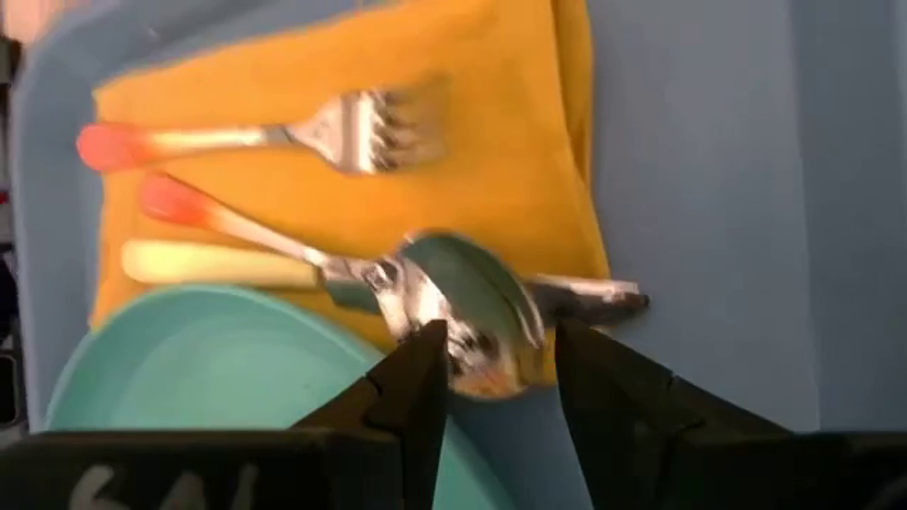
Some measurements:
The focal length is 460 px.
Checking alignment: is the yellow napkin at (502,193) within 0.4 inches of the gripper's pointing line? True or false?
false

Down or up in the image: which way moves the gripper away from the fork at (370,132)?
down

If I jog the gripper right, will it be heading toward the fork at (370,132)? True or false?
false

